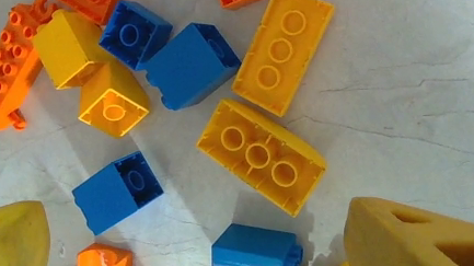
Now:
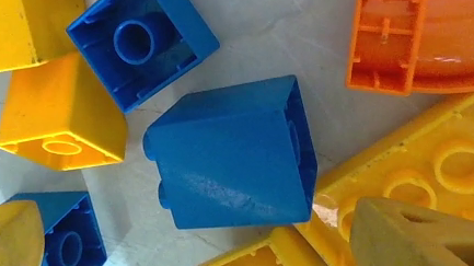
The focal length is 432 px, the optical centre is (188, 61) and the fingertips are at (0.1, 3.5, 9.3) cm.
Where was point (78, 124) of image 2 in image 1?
[116, 87]
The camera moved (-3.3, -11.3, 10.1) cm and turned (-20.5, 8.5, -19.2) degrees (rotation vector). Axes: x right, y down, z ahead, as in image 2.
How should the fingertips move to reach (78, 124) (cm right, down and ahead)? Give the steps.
Match in image 1: (116, 87)
Lens distortion: small
With the camera's turn undone = (116, 87) rotated by (20.5, -8.5, 19.2) degrees = (65, -111)
Parallax in y = -111 - 124 = -235 px
Pixels from centre = -111 - 61 = -172 px
Depth = (focal length * move down - pixels from centre * move ahead) / parallax = (432 * (-11.3) - (-172) * 10.1) / (-235) = (-4881.6 - (-1737.2)) / (-235) = -3144.4 / (-235) = 13.4 cm
Right of the camera = (x - centre x) * depth / focal length = (78 - 188) * 13.4 / 432 = -3.4 cm
Down from the camera = (y - centre y) * depth / focal length = (124 - 61) * 13.4 / 432 = 2.0 cm
Offset = (right, down, depth) - fingertips = (-3.4, 2.0, 13.4) - (0.1, 3.5, 9.3) = (-3.5, -1.5, 4.1) cm
If I closed now, would that point be between the fingertips? no
